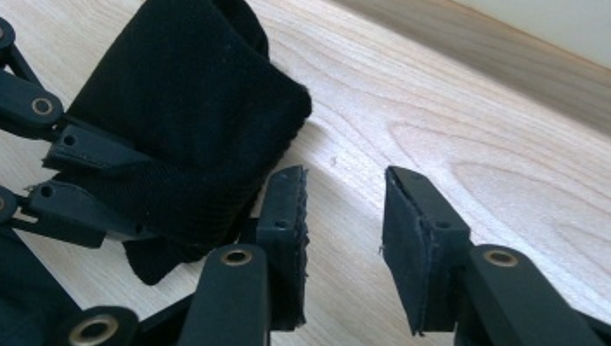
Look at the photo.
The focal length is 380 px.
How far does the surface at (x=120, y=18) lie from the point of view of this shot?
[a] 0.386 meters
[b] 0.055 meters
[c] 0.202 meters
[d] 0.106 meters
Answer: [c] 0.202 meters
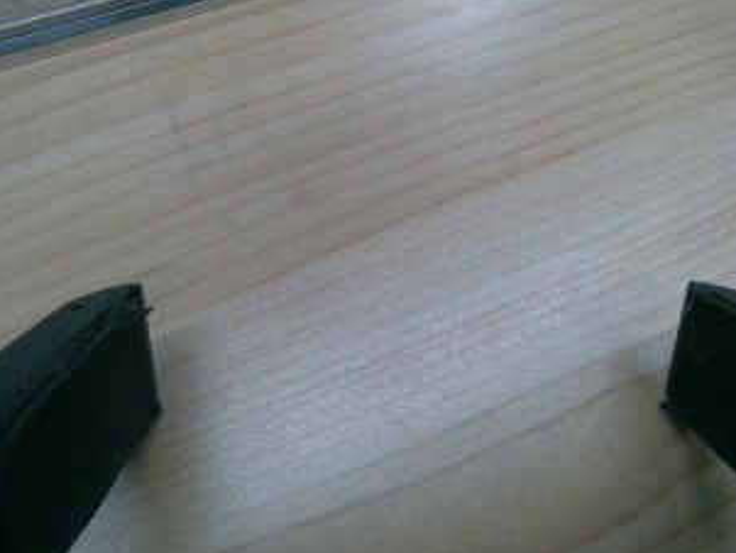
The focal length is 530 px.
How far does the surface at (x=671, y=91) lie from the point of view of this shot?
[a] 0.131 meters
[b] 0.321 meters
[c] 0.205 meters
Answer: [a] 0.131 meters
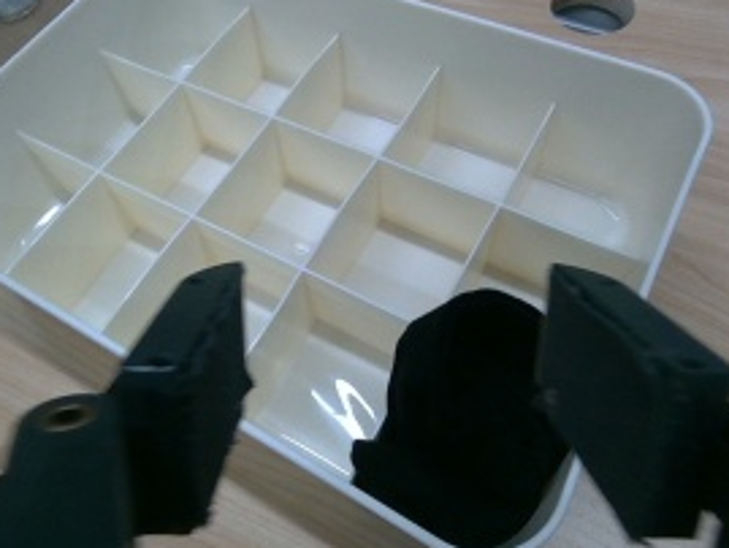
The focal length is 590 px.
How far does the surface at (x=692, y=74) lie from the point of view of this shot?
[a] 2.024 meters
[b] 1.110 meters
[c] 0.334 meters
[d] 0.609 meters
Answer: [c] 0.334 meters
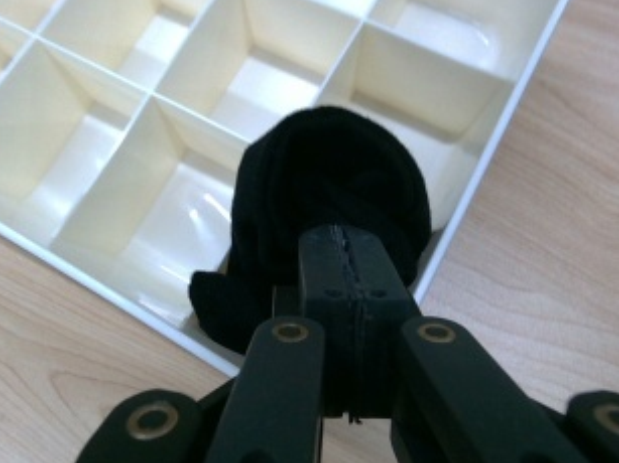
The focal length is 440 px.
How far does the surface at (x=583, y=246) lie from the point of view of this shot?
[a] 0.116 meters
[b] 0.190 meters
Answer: [b] 0.190 meters
